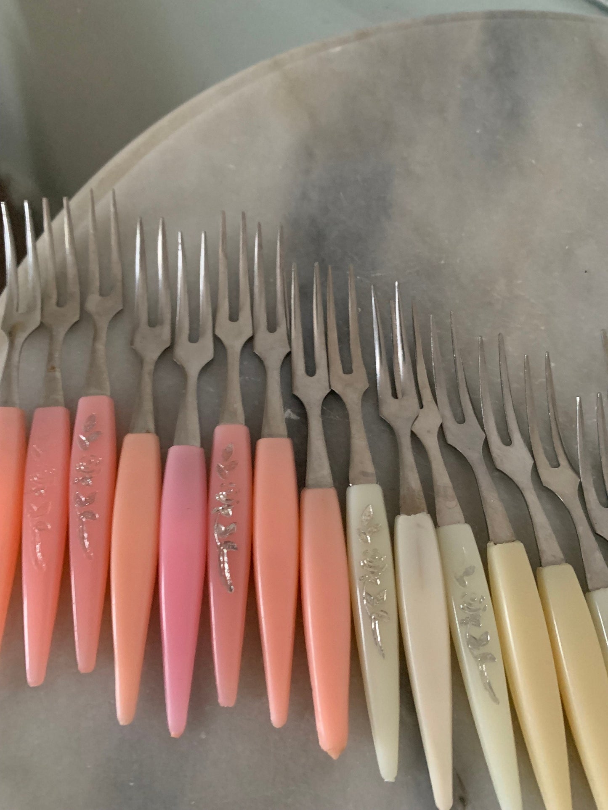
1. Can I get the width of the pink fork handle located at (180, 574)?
12 millimetres
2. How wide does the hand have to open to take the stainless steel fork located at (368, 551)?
10 millimetres
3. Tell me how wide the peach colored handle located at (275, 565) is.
11 millimetres
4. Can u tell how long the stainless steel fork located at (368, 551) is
131 millimetres
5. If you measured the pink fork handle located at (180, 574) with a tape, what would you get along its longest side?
73 millimetres
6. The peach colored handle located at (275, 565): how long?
74 millimetres
